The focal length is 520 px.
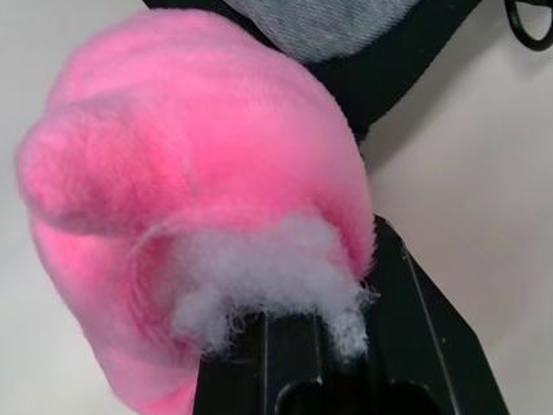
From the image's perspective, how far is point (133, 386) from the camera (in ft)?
0.260

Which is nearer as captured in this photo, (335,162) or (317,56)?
(335,162)

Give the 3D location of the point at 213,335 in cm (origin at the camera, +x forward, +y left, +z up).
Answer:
(6.3, 0.7, -1.5)

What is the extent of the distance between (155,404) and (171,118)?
4.6cm

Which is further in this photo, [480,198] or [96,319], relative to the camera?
[480,198]

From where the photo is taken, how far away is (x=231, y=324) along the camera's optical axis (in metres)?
0.063

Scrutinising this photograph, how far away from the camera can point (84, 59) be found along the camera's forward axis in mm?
81

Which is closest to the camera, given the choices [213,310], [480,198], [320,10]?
[213,310]

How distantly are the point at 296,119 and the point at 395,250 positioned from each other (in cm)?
2.4

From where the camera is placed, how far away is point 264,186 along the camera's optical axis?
65 millimetres

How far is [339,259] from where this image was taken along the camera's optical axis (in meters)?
0.066

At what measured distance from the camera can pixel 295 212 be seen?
0.217 ft

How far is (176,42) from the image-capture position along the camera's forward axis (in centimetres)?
7.9

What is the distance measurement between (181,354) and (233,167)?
25mm

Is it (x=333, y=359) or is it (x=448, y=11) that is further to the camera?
(x=448, y=11)

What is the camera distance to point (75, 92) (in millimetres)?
73

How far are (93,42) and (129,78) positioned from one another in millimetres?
22

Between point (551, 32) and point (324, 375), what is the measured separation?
107 mm

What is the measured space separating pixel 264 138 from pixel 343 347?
2.7 cm

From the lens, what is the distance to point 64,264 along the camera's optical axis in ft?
0.228

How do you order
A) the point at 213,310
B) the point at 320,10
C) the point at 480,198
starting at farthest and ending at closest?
1. the point at 480,198
2. the point at 320,10
3. the point at 213,310

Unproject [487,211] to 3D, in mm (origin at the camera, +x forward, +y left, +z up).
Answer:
(130, -52, -1)

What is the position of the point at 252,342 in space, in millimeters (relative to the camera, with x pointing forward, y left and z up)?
(62, 3, -16)
